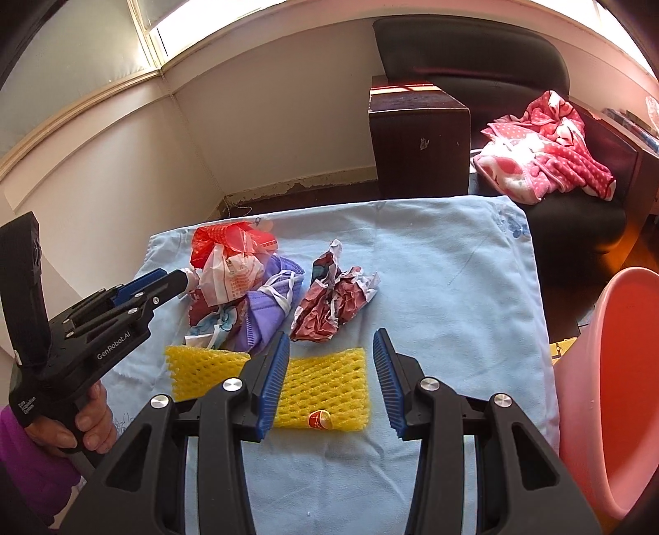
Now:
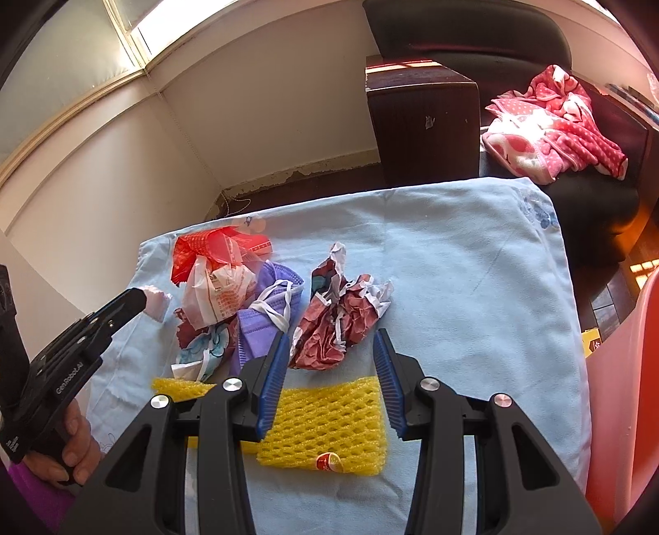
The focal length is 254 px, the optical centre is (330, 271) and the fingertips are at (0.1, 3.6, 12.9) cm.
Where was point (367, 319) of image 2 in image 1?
[356, 301]
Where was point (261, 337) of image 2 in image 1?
[267, 314]
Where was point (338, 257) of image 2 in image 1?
[335, 251]
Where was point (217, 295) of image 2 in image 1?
[231, 277]
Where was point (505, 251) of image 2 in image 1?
[477, 253]
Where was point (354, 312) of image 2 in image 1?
[346, 295]
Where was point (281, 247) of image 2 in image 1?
[286, 245]
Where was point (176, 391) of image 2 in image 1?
[188, 356]
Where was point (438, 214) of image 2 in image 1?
[421, 222]
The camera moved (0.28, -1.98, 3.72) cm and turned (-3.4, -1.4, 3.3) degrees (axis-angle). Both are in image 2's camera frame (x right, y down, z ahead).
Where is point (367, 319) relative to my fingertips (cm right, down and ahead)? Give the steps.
In image 1: (356, 301)
Lens distortion: small
With the camera's turn undone = (356, 301) rotated by (3.4, 1.4, -3.3) degrees = (363, 284)
Parallax in y = 284 − 319 = -35 px
Pixels from centre = 284 − 271 = 13 px
Depth = (focal length × move down − pixels from centre × move ahead) ÷ parallax = (254 × (-1.98) − 13 × 3.72) ÷ (-35) = (-502.92 − 48.36) ÷ (-35) = -551.28 ÷ (-35) = 15.8 cm
Right of the camera = (x − centre x) × depth ÷ focal length = (367 − 330) × 15.8 ÷ 254 = 2.3 cm
Down from the camera = (y − centre y) × depth ÷ focal length = (319 − 271) × 15.8 ÷ 254 = 3.0 cm
From the fingertips = (right, down, depth) − fingertips = (2.3, 3.0, 15.8) − (0.1, 3.6, 12.9) = (2.2, -0.6, 2.9) cm
Would the fingertips close on that exact spot? no
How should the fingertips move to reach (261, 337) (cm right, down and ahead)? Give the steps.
In image 1: (267, 314)
Lens distortion: small
With the camera's turn undone = (267, 314) rotated by (3.4, 1.4, -3.3) degrees = (276, 302)
Parallax in y = 302 − 337 = -35 px
Pixels from centre = 302 − 271 = 31 px
Depth = (focal length × move down − pixels from centre × move ahead) ÷ parallax = (254 × (-1.98) − 31 × 3.72) ÷ (-35) = (-502.92 − 115.32) ÷ (-35) = -618.24 ÷ (-35) = 17.7 cm
Right of the camera ≈ -5.1 cm
Down from the camera ≈ 4.8 cm
From the fingertips = (right, down, depth) − fingertips = (-5.1, 4.8, 17.7) − (0.1, 3.6, 12.9) = (-5.2, 1.2, 4.8) cm
Would the fingertips close on that exact spot? no
